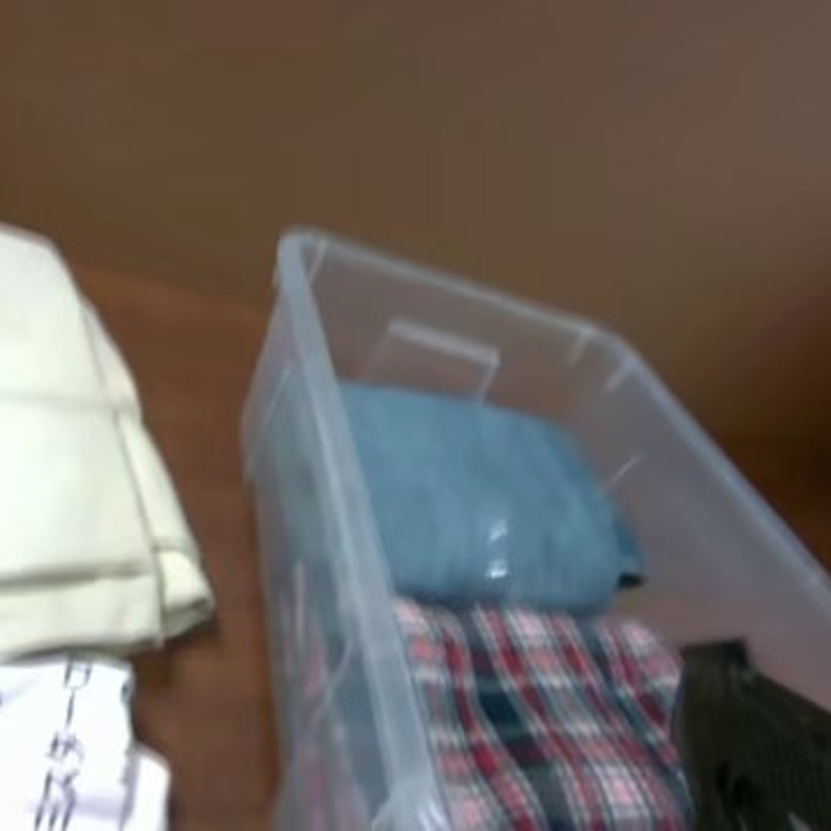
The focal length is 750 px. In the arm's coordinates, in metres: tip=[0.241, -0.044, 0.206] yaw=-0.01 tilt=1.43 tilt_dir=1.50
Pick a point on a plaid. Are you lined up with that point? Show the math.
Plaid: at (548, 707)
Spot straight below the gripper: below the image
Gap right in the image ~ 0.189 m
Gap up in the image ~ 0.151 m
Image right, in the arm's axes = (cos(yaw), sin(yaw)) = (cos(-0.01), sin(-0.01)) = (1.000, -0.010)
Image up, in the arm's axes = (-sin(yaw), cos(yaw)) = (0.010, 1.000)
Move = gap right * image right + gap up * image up = 0.189 * (1.000, -0.010) + 0.151 * (0.010, 1.000) = (0.191, 0.149) m
Target = tip + move = (0.241, -0.044) + (0.191, 0.149) = (0.432, 0.105) m
Distance to move = sqrt(0.191**2 + 0.149**2) = 0.242 m
Lined up (within 0.02 m)? 0.242 >= 0.02, so no
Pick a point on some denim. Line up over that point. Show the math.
Denim: at (476, 499)
Spot straight below the gripper: below the image
Gap right in the image ~ 0.163 m
Gap up in the image ~ 0.270 m
Image right, in the arm's axes = (cos(yaw), sin(yaw)) = (cos(-0.01), sin(-0.01)) = (1.000, -0.010)
Image up, in the arm's axes = (-sin(yaw), cos(yaw)) = (0.010, 1.000)
Move = gap right * image right + gap up * image up = 0.163 * (1.000, -0.010) + 0.270 * (0.010, 1.000) = (0.166, 0.268) m
Target = tip + move = (0.241, -0.044) + (0.166, 0.268) = (0.407, 0.224) m
Distance to move = sqrt(0.166**2 + 0.268**2) = 0.315 m
Lined up before moving (within 0.02 m)? 0.315 >= 0.02, so no
